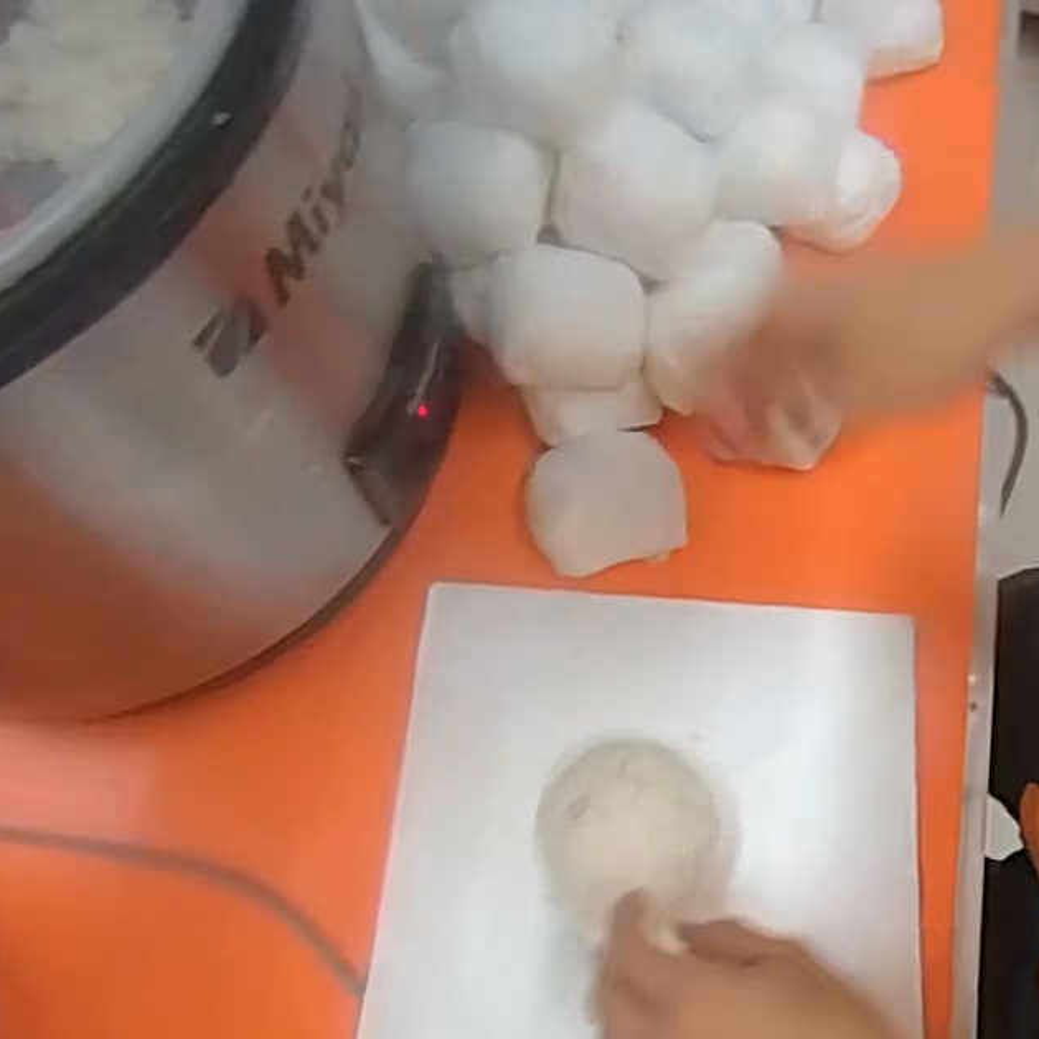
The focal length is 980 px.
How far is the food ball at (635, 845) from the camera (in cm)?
48.2
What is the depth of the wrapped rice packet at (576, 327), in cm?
53.0
